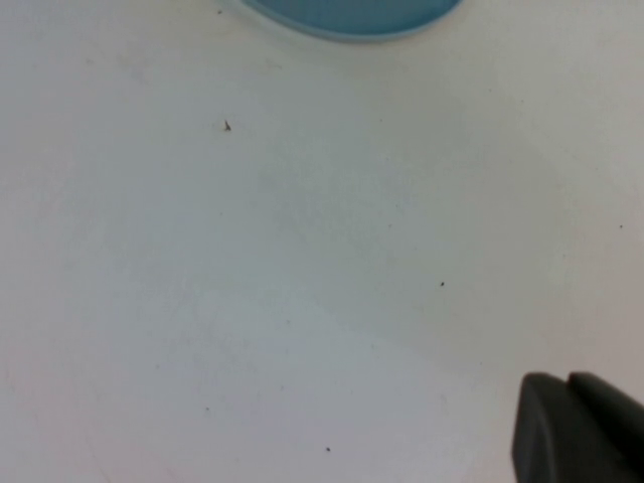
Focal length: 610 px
Give me the depth of pixel x=206, y=467. Use cm.
The photo places pixel x=206, y=467 at a depth of 26.5 cm.
From where this photo was taken, how far away is pixel x=512, y=308? Use cm.
The distance from the camera to pixel x=512, y=308 is 32.4 cm.
I'd like the distance from the camera to pixel x=330, y=400. Use cm.
The photo places pixel x=330, y=400 at a depth of 28.6 cm.
What's the depth to pixel x=57, y=74? Use cm.
Pixel x=57, y=74 sits 31.4 cm from the camera.
please estimate depth for pixel x=302, y=275
Use cm.
From the viewpoint of this photo, pixel x=302, y=275 is 30.5 cm away.
is the camera less than 14 cm away from pixel x=447, y=140
no
Estimate the camera's range to pixel x=253, y=277. Use cm.
The estimated depth of pixel x=253, y=277 from the camera is 29.9 cm.
